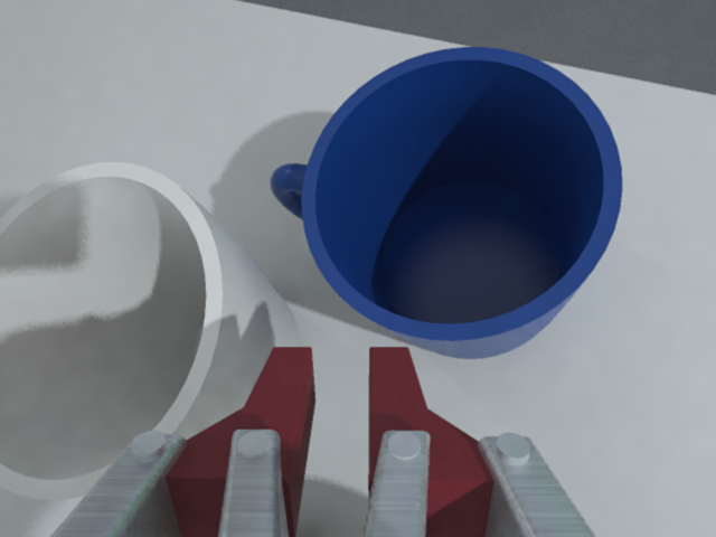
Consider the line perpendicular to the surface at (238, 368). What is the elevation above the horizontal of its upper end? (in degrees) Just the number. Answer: 8
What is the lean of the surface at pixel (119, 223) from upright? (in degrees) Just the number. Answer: 8
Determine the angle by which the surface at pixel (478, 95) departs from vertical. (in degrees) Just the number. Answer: 0
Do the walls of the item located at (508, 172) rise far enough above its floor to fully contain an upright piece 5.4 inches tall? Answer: nope
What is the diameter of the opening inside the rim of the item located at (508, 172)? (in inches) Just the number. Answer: 3.2
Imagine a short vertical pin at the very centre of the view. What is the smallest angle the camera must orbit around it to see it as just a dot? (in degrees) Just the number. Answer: 21
